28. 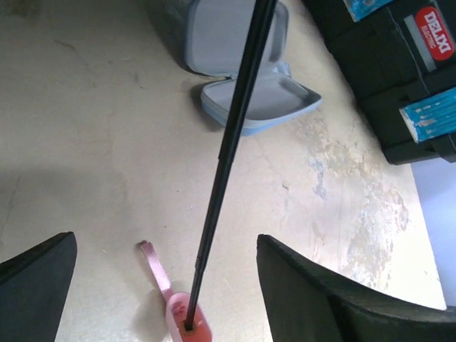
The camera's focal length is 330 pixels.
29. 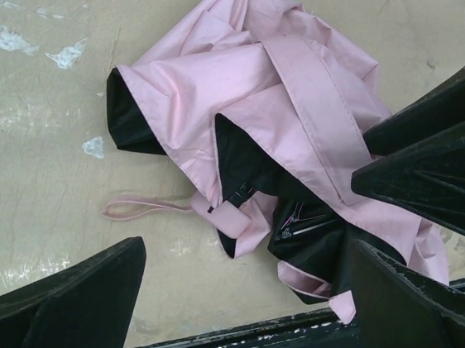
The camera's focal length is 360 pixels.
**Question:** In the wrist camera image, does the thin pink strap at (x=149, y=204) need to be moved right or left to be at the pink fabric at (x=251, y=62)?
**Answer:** right

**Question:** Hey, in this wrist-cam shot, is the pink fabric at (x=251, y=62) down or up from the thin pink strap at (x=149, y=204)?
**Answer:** up

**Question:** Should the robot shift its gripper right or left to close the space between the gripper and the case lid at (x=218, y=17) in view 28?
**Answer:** right

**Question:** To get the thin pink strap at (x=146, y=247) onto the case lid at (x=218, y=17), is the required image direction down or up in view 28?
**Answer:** up

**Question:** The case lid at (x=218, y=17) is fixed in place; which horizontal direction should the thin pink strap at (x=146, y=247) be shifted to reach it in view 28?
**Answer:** right

